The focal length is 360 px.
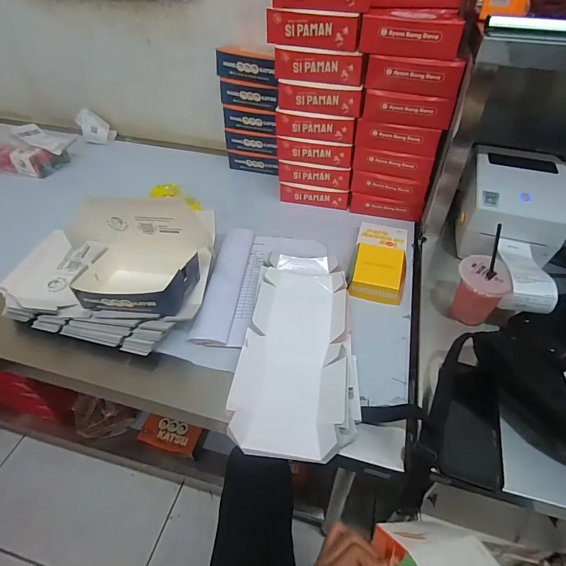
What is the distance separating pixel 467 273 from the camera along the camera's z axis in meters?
0.587

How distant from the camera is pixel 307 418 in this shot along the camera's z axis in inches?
21.52

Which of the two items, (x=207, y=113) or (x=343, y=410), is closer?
(x=343, y=410)

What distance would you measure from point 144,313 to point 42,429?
3.118ft

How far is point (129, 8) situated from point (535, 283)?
1.214 meters

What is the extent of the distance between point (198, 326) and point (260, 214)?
39.0cm

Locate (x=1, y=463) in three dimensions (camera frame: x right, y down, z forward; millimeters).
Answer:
(-948, 601, 1342)

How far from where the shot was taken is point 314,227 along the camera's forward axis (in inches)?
36.09

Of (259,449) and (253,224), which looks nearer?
(259,449)

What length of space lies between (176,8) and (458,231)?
3.035 ft

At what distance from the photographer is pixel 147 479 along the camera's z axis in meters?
1.276

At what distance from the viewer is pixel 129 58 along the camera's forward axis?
1.081m

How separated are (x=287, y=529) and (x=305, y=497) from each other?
0.443m

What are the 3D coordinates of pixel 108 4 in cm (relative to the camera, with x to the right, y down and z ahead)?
(-50.2, -80.4, 99.9)

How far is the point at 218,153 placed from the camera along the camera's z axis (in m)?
1.142

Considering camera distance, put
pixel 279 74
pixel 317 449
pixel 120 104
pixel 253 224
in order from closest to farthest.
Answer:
pixel 317 449
pixel 279 74
pixel 253 224
pixel 120 104

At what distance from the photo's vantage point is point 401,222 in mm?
884

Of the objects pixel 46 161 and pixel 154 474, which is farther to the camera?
pixel 154 474

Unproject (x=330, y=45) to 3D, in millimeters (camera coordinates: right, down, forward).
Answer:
(93, -460, 658)

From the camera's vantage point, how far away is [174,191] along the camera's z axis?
91.1 cm

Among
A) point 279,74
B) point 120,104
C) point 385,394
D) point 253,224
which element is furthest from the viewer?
point 120,104

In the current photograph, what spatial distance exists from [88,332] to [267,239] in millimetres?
394

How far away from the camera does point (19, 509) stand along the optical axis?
1.280 metres
